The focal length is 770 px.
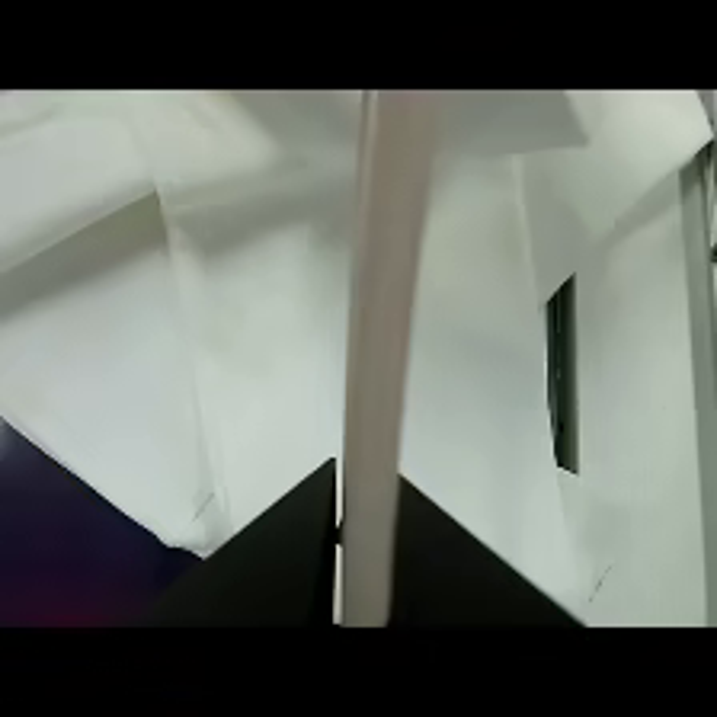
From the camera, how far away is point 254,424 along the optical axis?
13.01 inches

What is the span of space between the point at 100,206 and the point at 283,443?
13.4cm

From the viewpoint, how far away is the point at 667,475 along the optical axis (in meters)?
0.356

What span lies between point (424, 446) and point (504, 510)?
45 millimetres

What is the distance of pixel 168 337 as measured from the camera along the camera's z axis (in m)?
0.335

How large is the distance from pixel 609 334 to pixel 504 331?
2.10 inches

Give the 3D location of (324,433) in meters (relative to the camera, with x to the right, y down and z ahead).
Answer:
(-0.004, 0.027, 0.334)

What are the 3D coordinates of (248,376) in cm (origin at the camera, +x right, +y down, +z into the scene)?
(-3.8, 0.2, 33.6)

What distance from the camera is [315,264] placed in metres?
0.352

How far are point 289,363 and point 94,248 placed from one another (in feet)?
0.330

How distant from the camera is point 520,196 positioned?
0.373 m

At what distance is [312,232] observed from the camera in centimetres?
35.6

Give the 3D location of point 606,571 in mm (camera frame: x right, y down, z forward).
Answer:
(120, 89, 341)

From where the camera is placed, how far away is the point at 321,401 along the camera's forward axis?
1.106 ft

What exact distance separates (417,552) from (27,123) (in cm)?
33.2

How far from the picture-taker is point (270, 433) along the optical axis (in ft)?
1.084

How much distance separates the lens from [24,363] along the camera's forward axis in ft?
1.060

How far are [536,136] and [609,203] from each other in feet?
0.160
